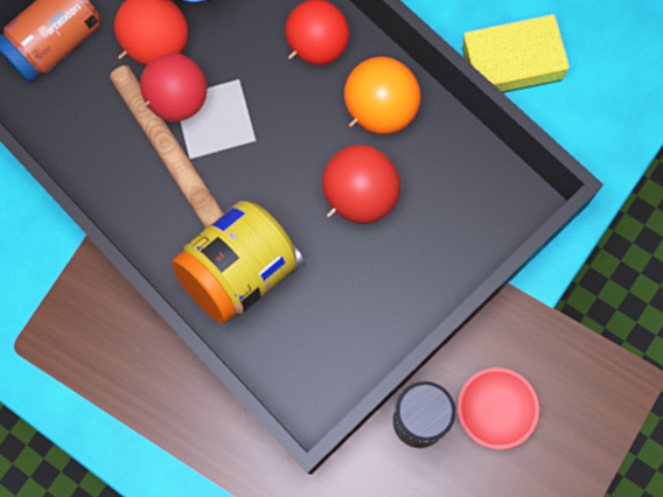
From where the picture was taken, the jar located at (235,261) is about 94.2 centimeters away.
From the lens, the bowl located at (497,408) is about 101.5 centimeters away.
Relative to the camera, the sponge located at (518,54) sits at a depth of 107.1 centimeters.
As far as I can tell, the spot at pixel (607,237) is 199.5 centimeters from the camera.
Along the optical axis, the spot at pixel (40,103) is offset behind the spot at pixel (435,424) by 22.9 centimeters.
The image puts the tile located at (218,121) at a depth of 109.8 centimeters.
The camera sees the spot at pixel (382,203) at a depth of 100.7 centimeters.
